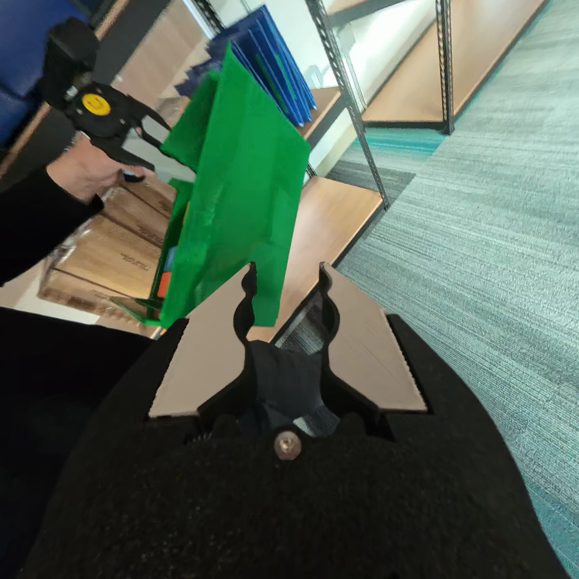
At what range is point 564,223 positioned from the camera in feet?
2.971

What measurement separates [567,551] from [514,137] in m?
1.516

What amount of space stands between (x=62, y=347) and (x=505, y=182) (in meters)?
1.540

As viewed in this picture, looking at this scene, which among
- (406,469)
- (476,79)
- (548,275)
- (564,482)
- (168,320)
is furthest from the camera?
(476,79)

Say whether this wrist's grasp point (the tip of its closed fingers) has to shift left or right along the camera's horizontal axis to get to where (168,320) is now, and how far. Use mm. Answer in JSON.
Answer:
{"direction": "left", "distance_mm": 85}

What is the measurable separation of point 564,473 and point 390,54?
7.390ft

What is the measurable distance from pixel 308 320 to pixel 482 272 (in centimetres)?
81.0

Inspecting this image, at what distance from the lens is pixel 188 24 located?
1.024m

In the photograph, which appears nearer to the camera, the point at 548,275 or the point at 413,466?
the point at 413,466

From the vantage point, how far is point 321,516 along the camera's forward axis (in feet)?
0.138

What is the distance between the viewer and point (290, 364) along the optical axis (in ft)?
1.434

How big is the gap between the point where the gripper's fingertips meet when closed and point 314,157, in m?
1.726

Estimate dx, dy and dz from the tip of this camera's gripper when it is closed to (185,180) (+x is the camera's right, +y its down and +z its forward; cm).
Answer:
(-14.9, -14.3, 19.7)

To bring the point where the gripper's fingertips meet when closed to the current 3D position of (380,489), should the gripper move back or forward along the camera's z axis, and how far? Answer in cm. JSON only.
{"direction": "back", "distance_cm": 10.7}

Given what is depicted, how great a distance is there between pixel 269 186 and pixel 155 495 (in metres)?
0.212

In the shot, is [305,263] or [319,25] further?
[305,263]

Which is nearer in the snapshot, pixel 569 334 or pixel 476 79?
pixel 569 334

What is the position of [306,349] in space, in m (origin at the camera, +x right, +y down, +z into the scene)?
(0.091, 0.322, 1.296)

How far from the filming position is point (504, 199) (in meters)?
1.050

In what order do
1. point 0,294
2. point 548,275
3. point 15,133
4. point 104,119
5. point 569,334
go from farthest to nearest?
point 0,294 > point 548,275 > point 569,334 > point 15,133 > point 104,119

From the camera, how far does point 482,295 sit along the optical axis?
0.959 metres

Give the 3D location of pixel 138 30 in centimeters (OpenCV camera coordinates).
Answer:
(-32.9, -56.4, 53.0)

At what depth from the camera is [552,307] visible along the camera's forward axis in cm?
83.5

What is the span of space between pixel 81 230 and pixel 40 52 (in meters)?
0.406

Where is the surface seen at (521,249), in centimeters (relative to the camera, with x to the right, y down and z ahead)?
(90.3, -15.4, 94.6)

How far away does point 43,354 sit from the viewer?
0.727ft

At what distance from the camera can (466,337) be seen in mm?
934
